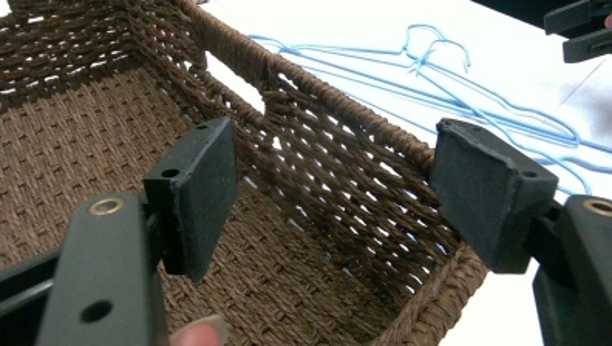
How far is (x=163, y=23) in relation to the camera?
276 millimetres

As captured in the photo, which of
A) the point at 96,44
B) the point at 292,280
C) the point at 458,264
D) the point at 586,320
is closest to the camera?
the point at 586,320

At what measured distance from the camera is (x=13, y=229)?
226 mm

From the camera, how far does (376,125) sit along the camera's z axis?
155 mm

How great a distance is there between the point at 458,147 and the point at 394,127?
52 mm

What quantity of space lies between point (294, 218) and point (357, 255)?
5.8 centimetres

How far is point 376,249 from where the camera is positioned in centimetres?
19.3

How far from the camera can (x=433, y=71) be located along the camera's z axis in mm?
413

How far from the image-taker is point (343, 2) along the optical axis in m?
0.528

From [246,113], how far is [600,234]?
0.208m

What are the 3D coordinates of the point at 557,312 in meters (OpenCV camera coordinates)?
(0.053, 0.030, 0.069)

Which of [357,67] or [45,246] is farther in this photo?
[357,67]

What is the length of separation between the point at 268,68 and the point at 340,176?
0.077m

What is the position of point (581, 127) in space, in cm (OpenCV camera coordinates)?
(30.5, -5.0, 36.1)

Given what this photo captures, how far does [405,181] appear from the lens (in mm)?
155

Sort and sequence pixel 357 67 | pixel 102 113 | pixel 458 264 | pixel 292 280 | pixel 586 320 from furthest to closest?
pixel 357 67
pixel 102 113
pixel 292 280
pixel 458 264
pixel 586 320

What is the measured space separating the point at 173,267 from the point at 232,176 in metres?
0.035

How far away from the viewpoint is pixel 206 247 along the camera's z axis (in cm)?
8.7

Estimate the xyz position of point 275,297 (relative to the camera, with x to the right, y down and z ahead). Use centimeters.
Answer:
(-1.9, 7.8, 21.0)

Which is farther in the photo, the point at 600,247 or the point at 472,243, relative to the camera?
the point at 472,243

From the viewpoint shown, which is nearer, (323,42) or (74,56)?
(74,56)

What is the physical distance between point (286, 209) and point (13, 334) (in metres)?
0.193

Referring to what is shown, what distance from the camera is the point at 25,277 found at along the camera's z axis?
2.53 inches
